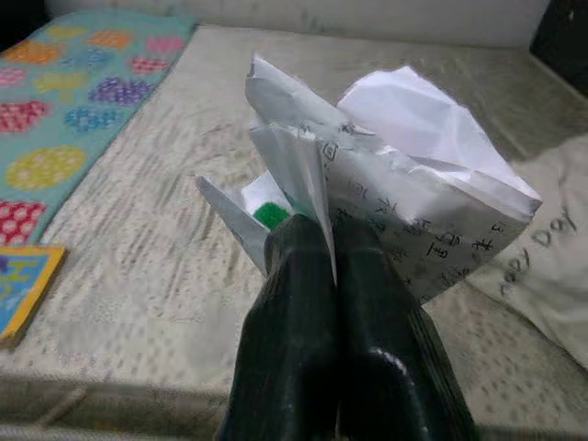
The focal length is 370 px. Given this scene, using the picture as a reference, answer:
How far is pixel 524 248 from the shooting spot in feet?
1.529

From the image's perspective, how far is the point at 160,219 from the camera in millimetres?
602

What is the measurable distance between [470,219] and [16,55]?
4.231 ft

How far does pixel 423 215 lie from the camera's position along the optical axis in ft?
0.279

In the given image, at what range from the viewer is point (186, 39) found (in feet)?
3.903

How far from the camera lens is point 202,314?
0.478 metres

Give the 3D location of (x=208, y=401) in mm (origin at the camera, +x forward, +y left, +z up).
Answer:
(407, 92, -201)

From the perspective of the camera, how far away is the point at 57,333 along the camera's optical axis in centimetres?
45.2

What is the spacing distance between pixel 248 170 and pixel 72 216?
30.5 centimetres

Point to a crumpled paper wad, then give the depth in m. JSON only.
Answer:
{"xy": [404, 203], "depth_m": 0.086}

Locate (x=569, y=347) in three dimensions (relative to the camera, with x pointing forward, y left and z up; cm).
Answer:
(44.4, -33.1, -15.4)

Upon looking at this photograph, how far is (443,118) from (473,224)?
0.028m

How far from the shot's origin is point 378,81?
97mm

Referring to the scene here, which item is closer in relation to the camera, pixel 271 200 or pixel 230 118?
pixel 271 200

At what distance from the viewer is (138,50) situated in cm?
109.7

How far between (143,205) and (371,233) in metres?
0.603

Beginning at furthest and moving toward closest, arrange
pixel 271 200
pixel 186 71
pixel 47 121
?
1. pixel 186 71
2. pixel 47 121
3. pixel 271 200

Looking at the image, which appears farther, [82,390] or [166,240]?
[166,240]
